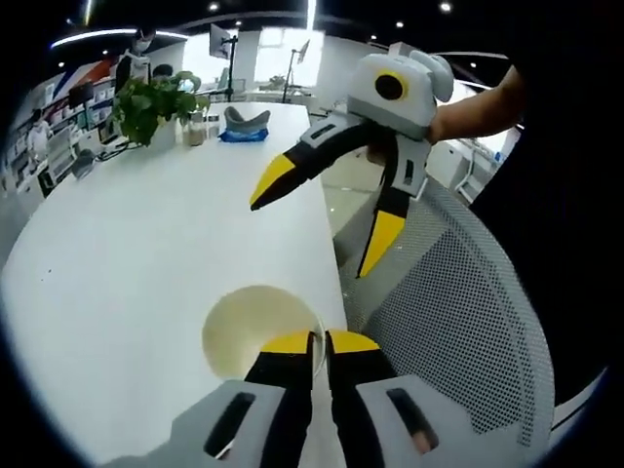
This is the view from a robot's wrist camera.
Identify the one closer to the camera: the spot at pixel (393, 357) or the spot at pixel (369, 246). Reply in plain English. It's the spot at pixel (369, 246).
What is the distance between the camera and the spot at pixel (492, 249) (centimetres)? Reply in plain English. 15.0 centimetres from the camera.
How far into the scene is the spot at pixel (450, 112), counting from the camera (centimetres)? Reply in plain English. Maybe 20.3 centimetres.
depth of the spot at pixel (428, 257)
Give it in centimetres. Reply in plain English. 22.2 centimetres, roughly.
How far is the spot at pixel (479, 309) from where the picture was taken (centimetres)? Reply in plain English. About 14.6 centimetres from the camera.
